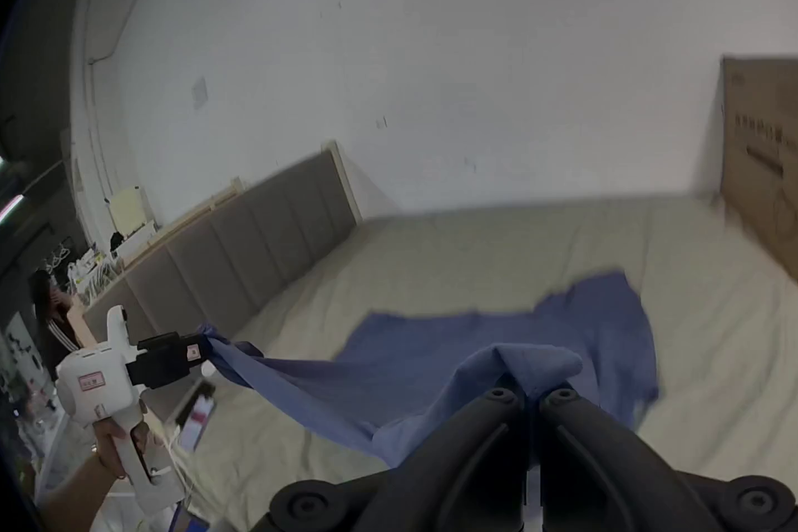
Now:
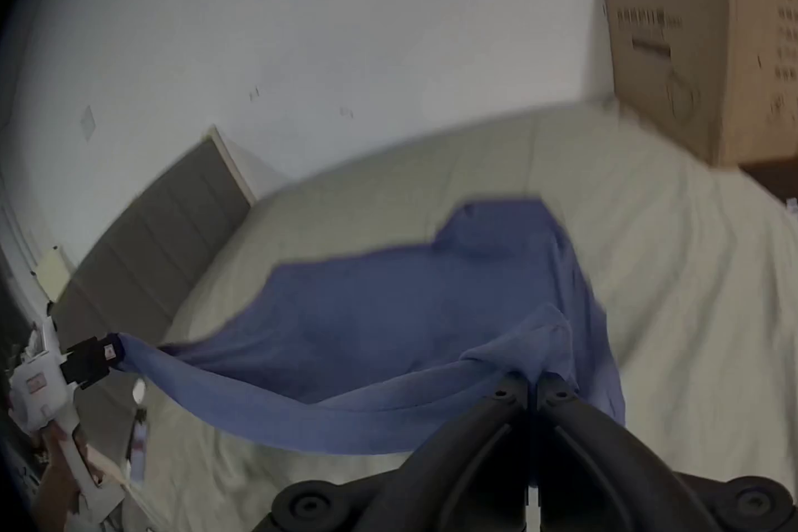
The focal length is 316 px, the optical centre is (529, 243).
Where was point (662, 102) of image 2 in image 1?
[766, 214]
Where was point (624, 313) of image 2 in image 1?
[714, 418]
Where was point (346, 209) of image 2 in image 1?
[466, 261]
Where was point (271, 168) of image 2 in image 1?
[383, 194]
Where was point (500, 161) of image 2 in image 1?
[617, 250]
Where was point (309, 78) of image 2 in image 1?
[440, 123]
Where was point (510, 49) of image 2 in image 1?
[632, 136]
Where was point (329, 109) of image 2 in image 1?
[454, 156]
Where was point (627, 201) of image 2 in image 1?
[728, 313]
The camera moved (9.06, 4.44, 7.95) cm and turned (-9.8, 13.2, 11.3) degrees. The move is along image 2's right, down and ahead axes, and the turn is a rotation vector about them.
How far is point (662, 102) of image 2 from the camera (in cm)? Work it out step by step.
Match in image 1: (766, 214)
Lens distortion: too large to triangulate
Estimated depth ≈ 70.1 cm
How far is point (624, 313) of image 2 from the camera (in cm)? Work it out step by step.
Match in image 1: (714, 418)
Lens distortion: too large to triangulate
Estimated depth ≈ 35.5 cm
